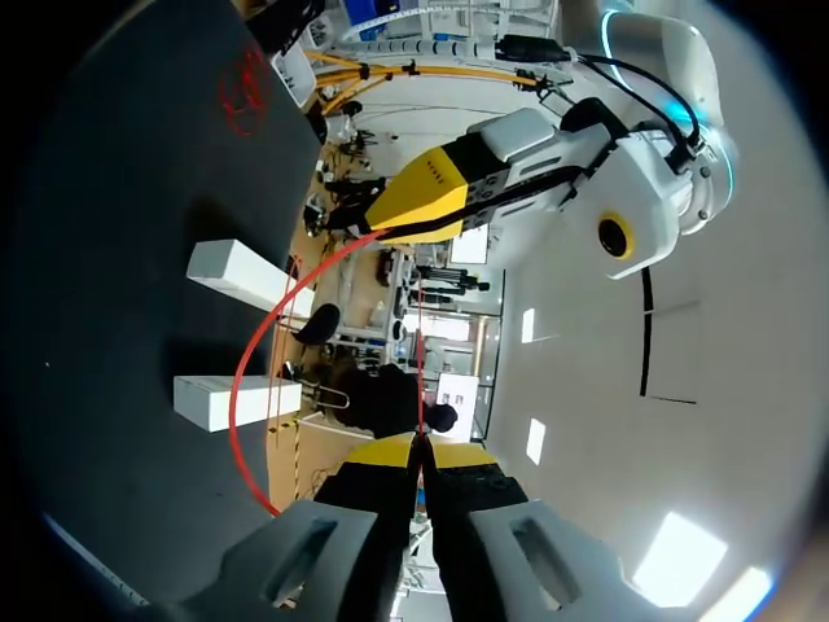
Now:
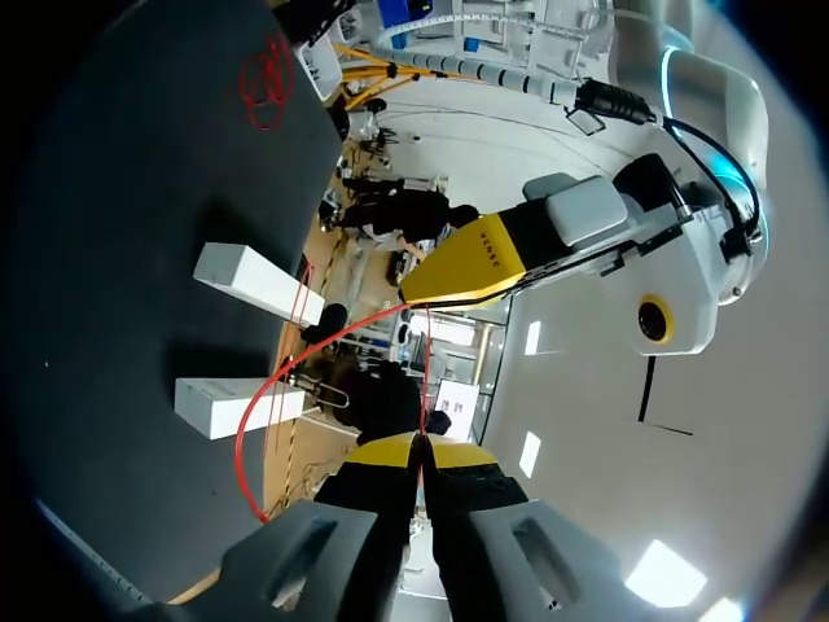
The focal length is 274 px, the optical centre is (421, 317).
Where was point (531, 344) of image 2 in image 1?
[527, 332]
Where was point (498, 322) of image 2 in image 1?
[492, 313]
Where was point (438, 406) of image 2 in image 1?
[439, 399]
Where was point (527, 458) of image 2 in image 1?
[534, 445]
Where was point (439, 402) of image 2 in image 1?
[440, 395]
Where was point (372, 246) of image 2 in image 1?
[359, 247]
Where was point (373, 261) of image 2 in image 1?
[362, 262]
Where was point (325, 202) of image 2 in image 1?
[310, 208]
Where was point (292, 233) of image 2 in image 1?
[278, 232]
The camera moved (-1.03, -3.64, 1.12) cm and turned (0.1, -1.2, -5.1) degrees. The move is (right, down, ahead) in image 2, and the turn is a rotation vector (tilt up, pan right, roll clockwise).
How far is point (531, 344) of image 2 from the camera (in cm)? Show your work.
Same point in image 1: (527, 332)
Lens distortion: small
Without the rotation = (527, 332) rotated by (-0.1, 1.2, 5.1) degrees = (532, 342)
Disparity in y = 342 - 344 = -2 px, too small to triangulate
Depth by eye ≈ 466.2 cm
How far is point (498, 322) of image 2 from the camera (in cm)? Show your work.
Same point in image 1: (492, 313)
Lens distortion: small
Without the rotation = (492, 313) rotated by (-0.1, 1.2, 5.1) degrees = (498, 320)
Disparity in y = 320 - 322 = -2 px, too small to triangulate
Depth by eye ≈ 614.1 cm
